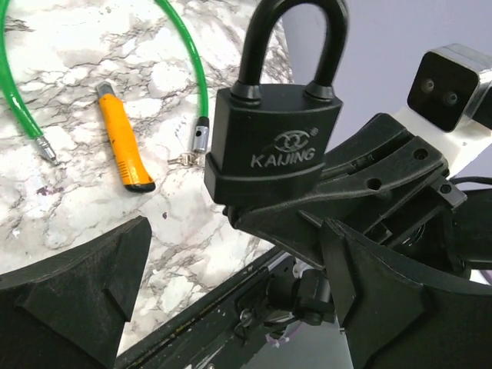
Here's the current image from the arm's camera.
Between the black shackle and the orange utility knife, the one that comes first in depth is the black shackle.
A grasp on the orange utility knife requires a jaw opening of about 28 mm.
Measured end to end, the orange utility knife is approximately 140 mm.
